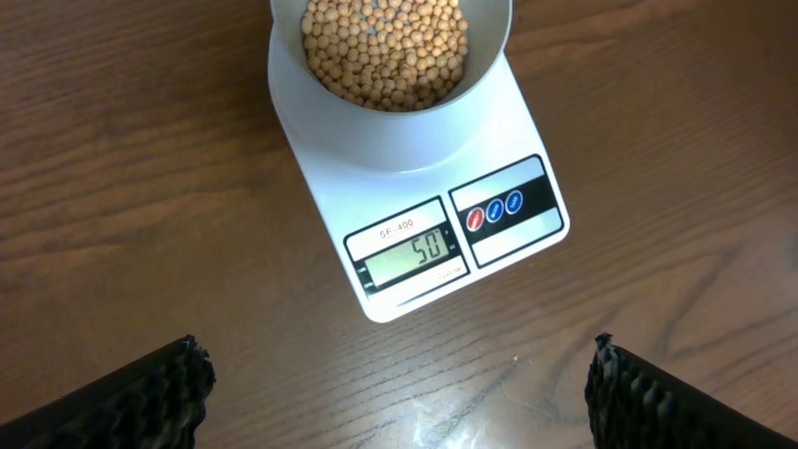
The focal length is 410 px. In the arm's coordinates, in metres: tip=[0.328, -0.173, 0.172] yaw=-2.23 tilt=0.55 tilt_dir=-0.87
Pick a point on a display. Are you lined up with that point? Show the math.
Display: pixel (422, 250)
Where the gripper would land: (365, 300)
Gap right in the image ≈ 0.035 m
Gap up in the image ≈ 0.032 m
Image right, in the arm's axes = (cos(yaw), sin(yaw)) = (cos(-2.23), sin(-2.23)) = (-0.612, -0.790)
Image up, in the arm's axes = (-sin(yaw), cos(yaw)) = (0.790, -0.612)
Move = gap right × image right + gap up × image up = 0.035 × (-0.612, -0.790) + 0.032 × (0.790, -0.612) = (0.004, -0.047) m
Target = tip + move = (0.328, -0.173) + (0.004, -0.047) = (0.332, -0.220) m
Distance to move = √(0.004² + (-0.047)²) = 0.047 m
Lined up (within 0.02 m)? 0.047 ≥ 0.02, so no
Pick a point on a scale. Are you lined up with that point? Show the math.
Scale: pixel (437, 193)
Where the gripper would land: (365, 300)
Gap right in the image ≈ 0.044 m
Gap up in the image ≈ 0.068 m
Image right, in the arm's axes = (cos(yaw), sin(yaw)) = (cos(-2.23), sin(-2.23)) = (-0.612, -0.790)
Image up, in the arm's axes = (-sin(yaw), cos(yaw)) = (0.790, -0.612)
Move = gap right × image right + gap up × image up = 0.044 × (-0.612, -0.790) + 0.068 × (0.790, -0.612) = (0.027, -0.076) m
Target = tip + move = (0.328, -0.173) + (0.027, -0.076) = (0.355, -0.249) m
Distance to move = √(0.027² + (-0.076)²) = 0.081 m
Lined up (within 0.02 m)? 0.081 ≥ 0.02, so no
